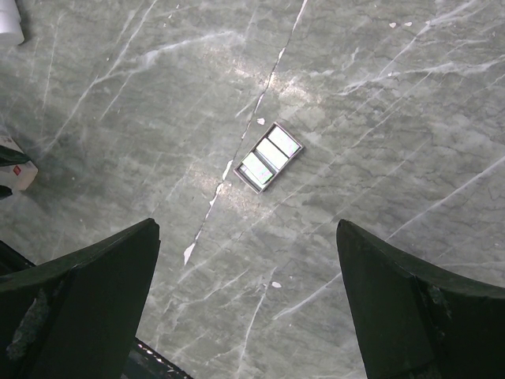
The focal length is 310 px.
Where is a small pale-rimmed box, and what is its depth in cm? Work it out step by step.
Location: (278, 148)
Edges: (245, 183), (290, 134)
Size in the image = √((290 - 245)² + (183 - 134)²) = 67 px
Real size ≈ 5.5 cm
Distance from the camera = focal length × real size / size in the image = 310 × 5.5 / 67 = 25.4 cm
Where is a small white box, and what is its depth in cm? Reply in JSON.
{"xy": [16, 177], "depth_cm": 32.3}
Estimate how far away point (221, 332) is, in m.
0.294
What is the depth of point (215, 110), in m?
0.272
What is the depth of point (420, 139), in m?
0.232
